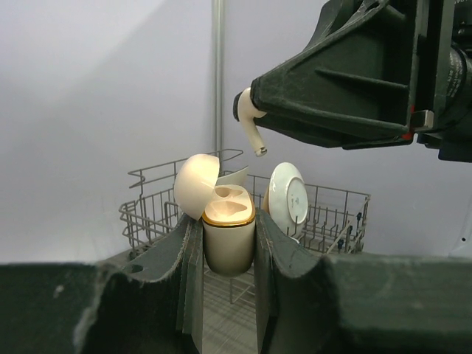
Based on this wrist cam shot, is the lid @ column 197, row 176 left of where the TCP is now?
Yes.
What lateral offset separates the earbud @ column 248, row 112 from the gripper's fingertips? A rough figure will do.
Right 9 mm.
What distance lies between the cream case @ column 225, row 208 and the tips of the gripper? A rough figure will do.
Approx. 30 mm.
Ignoring left-right and up-down, how far ahead of the fingers along the tool axis is the earbud @ column 248, row 112? A rough figure will do.
Approx. 30 mm.
